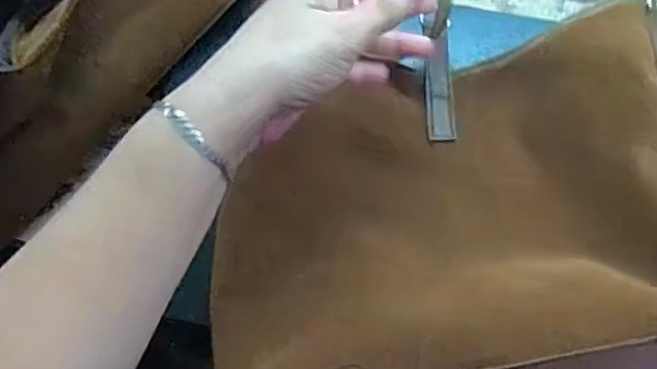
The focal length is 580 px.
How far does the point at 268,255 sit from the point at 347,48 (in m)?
0.147

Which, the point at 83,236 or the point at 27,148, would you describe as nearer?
the point at 83,236

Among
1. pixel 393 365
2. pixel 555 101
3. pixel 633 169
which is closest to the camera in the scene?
pixel 393 365

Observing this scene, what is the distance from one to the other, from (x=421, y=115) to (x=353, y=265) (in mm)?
124

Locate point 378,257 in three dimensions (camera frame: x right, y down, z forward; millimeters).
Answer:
(33, 46, 362)

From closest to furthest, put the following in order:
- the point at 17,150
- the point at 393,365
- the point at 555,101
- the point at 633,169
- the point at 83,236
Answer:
the point at 83,236
the point at 393,365
the point at 633,169
the point at 555,101
the point at 17,150

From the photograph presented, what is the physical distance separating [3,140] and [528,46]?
1.250 ft

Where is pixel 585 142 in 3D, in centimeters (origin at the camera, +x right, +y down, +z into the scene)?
(18.1, -3.0, 38.4)

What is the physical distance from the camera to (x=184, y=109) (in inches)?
10.62

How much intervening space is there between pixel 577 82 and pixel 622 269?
148 millimetres

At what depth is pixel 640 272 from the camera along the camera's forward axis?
1.083 ft

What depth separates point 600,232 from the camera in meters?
0.352

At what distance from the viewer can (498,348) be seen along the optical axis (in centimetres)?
30.3

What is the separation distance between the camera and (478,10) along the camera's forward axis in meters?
0.504

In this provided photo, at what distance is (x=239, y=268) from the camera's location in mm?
367

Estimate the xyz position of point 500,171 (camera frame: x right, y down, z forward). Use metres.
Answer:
(0.121, -0.009, 0.389)

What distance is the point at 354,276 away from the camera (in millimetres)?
353

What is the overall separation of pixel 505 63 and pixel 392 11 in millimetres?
168

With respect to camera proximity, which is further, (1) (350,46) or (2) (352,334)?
(2) (352,334)

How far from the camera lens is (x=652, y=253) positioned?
1.095ft

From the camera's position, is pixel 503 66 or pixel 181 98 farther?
pixel 503 66

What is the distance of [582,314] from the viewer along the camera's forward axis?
0.304 metres

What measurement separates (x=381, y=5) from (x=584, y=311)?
19.9 centimetres
